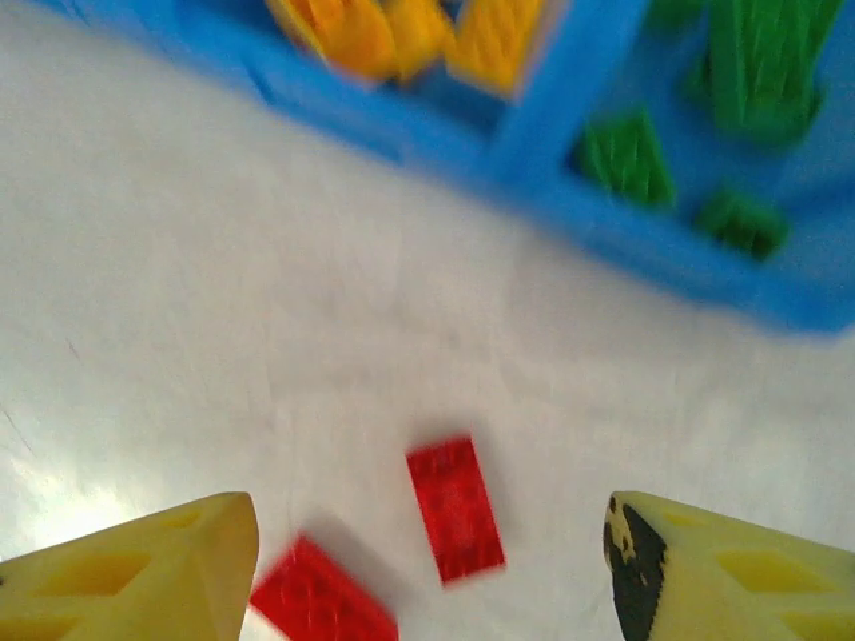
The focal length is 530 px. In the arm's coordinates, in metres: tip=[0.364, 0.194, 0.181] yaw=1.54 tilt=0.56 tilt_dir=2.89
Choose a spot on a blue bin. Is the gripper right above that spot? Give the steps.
Blue bin: at (604, 66)
Spot straight below the gripper: (383, 425)
Error right in the picture ~ 0.064 m
Error up in the picture ~ 0.119 m
Picture right, in the arm's axes = (cos(yaw), sin(yaw)) = (cos(1.54), sin(1.54)) = (0.031, 1.000)
Picture up, in the arm's axes = (-sin(yaw), cos(yaw)) = (-1.000, 0.031)
Move = error right * picture right + error up * picture up = 0.064 * (0.031, 1.000) + 0.119 * (-1.000, 0.031) = (-0.117, 0.068) m
Goal = tip + move = (0.364, 0.194) + (-0.117, 0.068) = (0.247, 0.262) m
Length of the move = sqrt((-0.117)**2 + 0.068**2) = 0.135 m
Lined up (within 0.02 m)? 0.135 >= 0.02, so no
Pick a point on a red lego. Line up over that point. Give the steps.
Red lego: at (444, 468)
Spot straight below the gripper: (383, 425)
Error right in the picture ~ 0.027 m
Error up in the picture ~ -0.017 m
Picture right, in the arm's axes = (cos(yaw), sin(yaw)) = (cos(1.54), sin(1.54)) = (0.031, 1.000)
Picture up, in the arm's axes = (-sin(yaw), cos(yaw)) = (-1.000, 0.031)
Move = error right * picture right + error up * picture up = 0.027 * (0.031, 1.000) + (-0.017) * (-1.000, 0.031) = (0.018, 0.026) m
Goal = tip + move = (0.364, 0.194) + (0.018, 0.026) = (0.382, 0.220) m
Length of the move = sqrt(0.018**2 + 0.026**2) = 0.032 m
Lined up before moving (within 0.02 m)? 0.032 >= 0.02, so no
